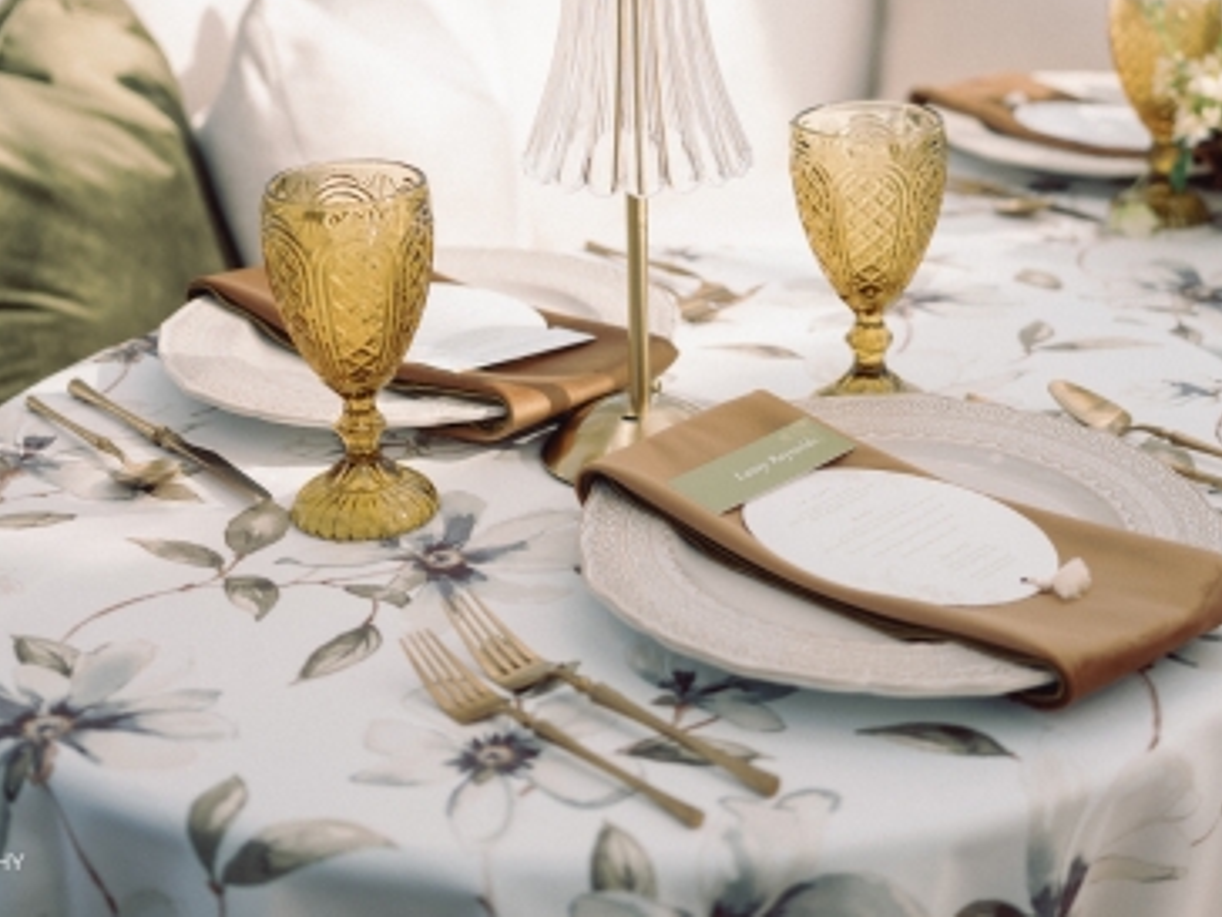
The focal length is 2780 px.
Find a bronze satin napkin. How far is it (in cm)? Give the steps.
Position in the image: (1028, 629)
Edge pixels: (599, 461), (1210, 629)
Apparent span = √((1210 − 599)² + (629 − 461)²) = 634 px
Actual span ≈ 29.8 cm
Distance = focal length × actual span ÷ apparent span = 2780 × 29.8 ÷ 634 = 130.7 cm
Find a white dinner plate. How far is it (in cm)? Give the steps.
Position in the image: (851, 646)
Edge pixels: (616, 613), (1180, 478)
Apparent span = √((1180 − 616)² + (613 − 478)²) = 580 px
Actual span ≈ 28.5 cm
Distance = focal length × actual span ÷ apparent span = 2780 × 28.5 ÷ 580 = 136.6 cm
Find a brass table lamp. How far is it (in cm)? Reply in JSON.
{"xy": [629, 136], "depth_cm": 144.5}
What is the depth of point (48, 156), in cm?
196.3
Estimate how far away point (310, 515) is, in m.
1.443
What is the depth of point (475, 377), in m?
1.560
